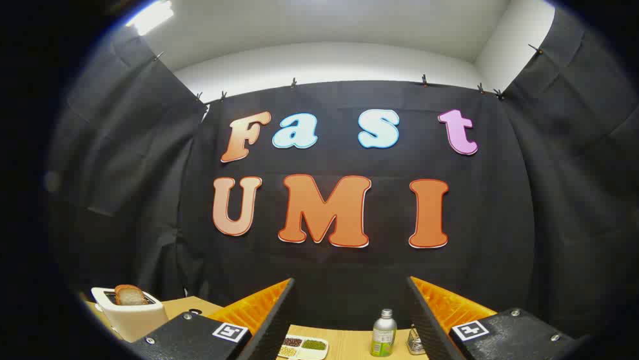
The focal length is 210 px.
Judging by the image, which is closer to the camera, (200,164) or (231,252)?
(231,252)

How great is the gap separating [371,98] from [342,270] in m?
0.972

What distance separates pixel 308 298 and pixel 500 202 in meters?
0.932

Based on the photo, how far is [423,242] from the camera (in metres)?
0.689

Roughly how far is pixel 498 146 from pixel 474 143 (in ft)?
0.481

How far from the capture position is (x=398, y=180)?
813 millimetres

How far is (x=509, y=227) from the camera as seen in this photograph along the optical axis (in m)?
0.597

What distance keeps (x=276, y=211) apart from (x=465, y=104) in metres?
1.182

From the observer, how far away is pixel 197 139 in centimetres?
128.4

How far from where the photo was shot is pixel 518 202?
0.621m

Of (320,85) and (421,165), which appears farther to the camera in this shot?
(320,85)

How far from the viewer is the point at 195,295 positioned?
0.841 metres

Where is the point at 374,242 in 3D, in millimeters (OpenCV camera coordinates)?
(203, 269, 738)

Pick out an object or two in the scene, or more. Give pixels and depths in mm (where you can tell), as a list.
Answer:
- white toaster (129, 316)
- small shiny container (414, 342): 350 mm
- small metal bottle (382, 333): 366 mm
- small white divided dish (305, 348): 409 mm

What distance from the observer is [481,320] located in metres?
0.051

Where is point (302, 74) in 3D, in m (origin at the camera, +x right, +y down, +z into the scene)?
(-0.204, -1.175, 1.828)

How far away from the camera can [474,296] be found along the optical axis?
0.533 m

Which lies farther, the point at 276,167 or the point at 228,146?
the point at 228,146
